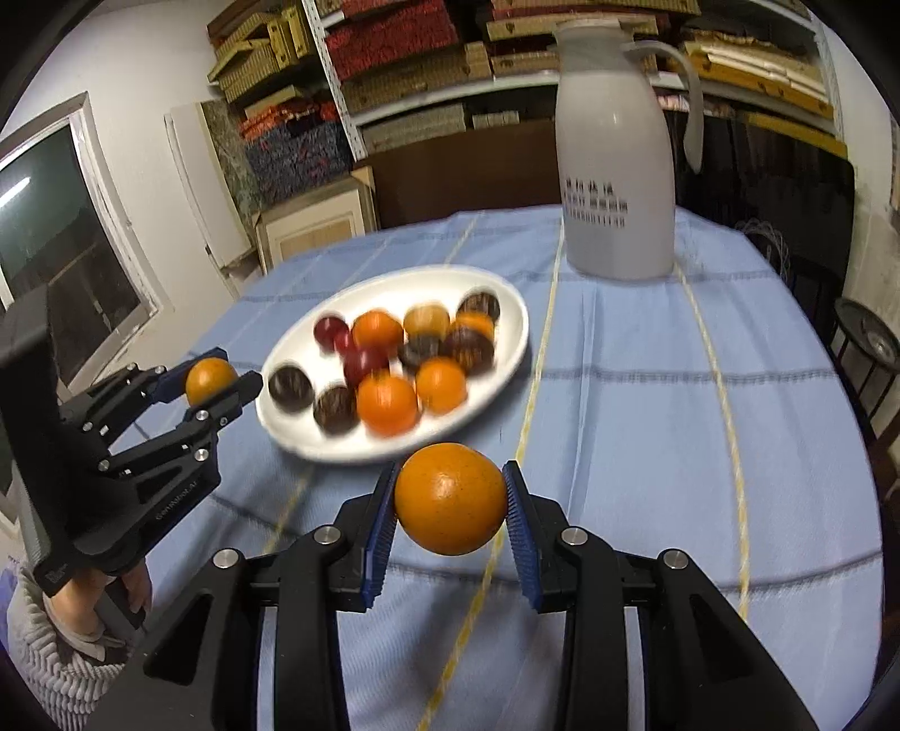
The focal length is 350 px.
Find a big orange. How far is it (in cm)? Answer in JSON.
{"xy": [451, 491], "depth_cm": 9.7}
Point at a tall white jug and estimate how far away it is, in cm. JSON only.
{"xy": [617, 179], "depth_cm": 27.1}
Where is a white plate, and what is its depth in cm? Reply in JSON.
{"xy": [445, 285], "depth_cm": 37.6}
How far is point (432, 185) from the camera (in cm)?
106.6
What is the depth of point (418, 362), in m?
0.277
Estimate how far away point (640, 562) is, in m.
0.069
